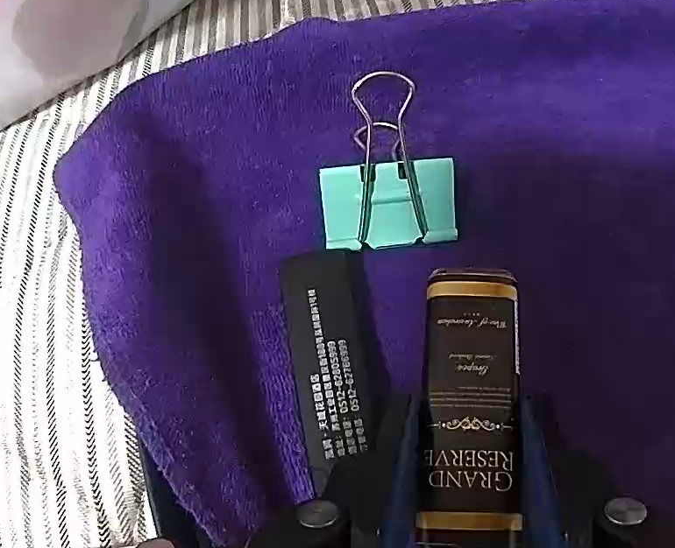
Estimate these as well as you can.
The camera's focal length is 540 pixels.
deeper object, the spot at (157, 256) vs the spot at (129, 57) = the spot at (129, 57)
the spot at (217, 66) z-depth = 17 cm
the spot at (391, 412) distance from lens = 11 cm
